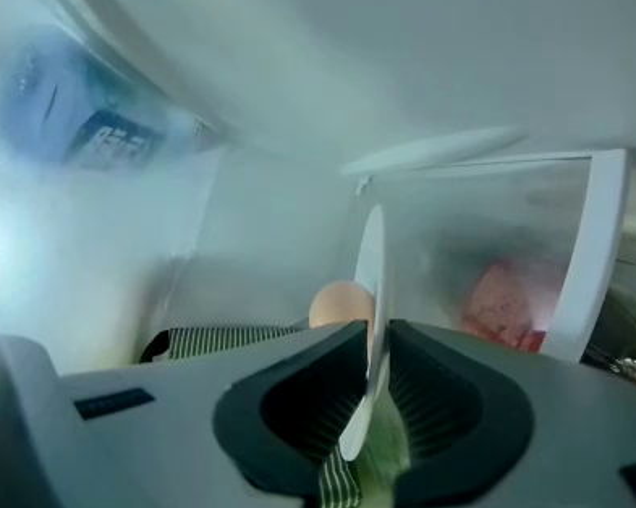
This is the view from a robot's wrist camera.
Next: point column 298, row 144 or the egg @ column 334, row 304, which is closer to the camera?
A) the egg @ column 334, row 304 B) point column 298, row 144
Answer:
A) the egg @ column 334, row 304
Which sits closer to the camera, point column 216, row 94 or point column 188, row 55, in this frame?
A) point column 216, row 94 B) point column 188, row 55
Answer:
B) point column 188, row 55
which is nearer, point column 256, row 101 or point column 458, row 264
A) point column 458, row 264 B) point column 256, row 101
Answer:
B) point column 256, row 101
